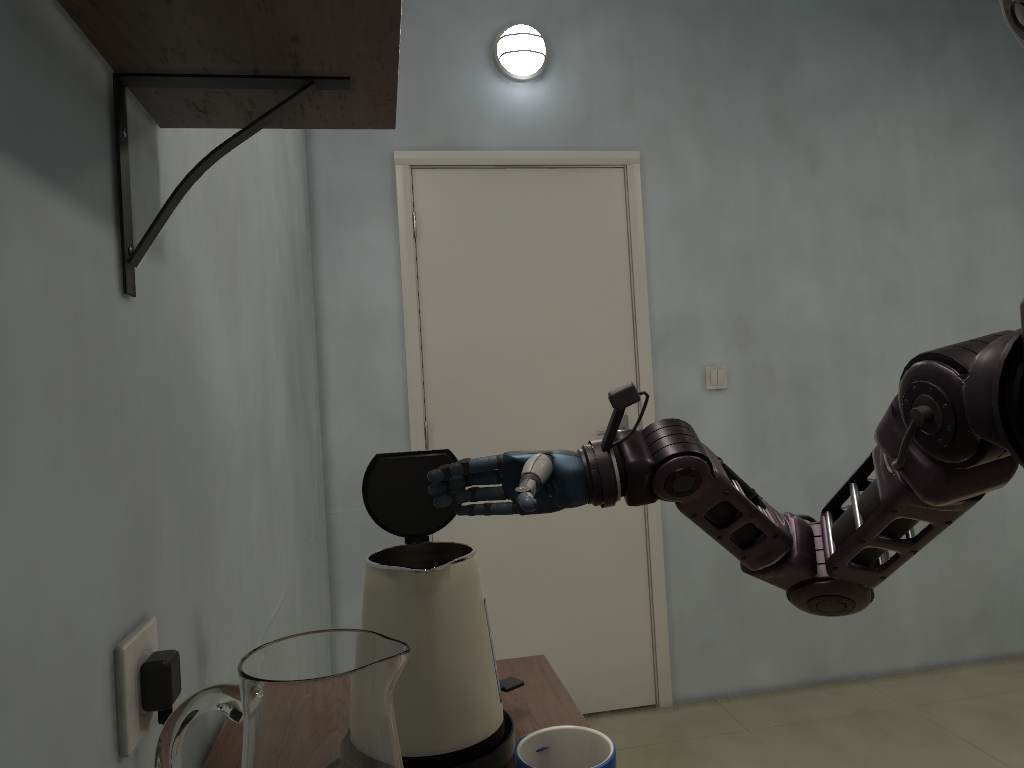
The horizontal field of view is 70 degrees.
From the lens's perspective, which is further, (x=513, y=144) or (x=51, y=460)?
(x=513, y=144)

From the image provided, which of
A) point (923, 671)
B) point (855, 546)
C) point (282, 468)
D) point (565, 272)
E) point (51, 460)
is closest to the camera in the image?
point (51, 460)

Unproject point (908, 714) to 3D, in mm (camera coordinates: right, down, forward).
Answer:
(1361, 1135, 2532)

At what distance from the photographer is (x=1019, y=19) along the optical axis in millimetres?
473

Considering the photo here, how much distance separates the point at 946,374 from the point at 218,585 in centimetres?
81.8

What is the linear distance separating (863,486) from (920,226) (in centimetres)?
264.1

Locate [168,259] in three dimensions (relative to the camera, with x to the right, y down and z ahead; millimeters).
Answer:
(-359, -130, 771)

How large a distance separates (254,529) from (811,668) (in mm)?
2413

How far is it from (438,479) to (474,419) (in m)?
1.886

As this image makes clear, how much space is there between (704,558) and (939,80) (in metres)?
2.138

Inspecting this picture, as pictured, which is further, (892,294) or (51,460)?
(892,294)

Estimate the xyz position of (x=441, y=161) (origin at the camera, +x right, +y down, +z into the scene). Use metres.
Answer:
(-0.249, -0.786, 2.606)

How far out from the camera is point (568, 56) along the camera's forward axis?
270.5 cm

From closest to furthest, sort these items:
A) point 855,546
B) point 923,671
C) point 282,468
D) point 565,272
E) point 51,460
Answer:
point 51,460, point 855,546, point 282,468, point 565,272, point 923,671

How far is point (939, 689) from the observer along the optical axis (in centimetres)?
271.6

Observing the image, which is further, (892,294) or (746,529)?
(892,294)

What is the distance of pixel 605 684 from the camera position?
2.679 meters

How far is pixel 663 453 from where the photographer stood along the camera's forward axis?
2.238 ft

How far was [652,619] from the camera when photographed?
2714 mm

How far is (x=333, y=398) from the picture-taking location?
2.530m

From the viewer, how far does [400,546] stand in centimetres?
84.0

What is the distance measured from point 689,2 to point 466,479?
2.658 metres

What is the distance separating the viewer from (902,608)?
288.8 cm
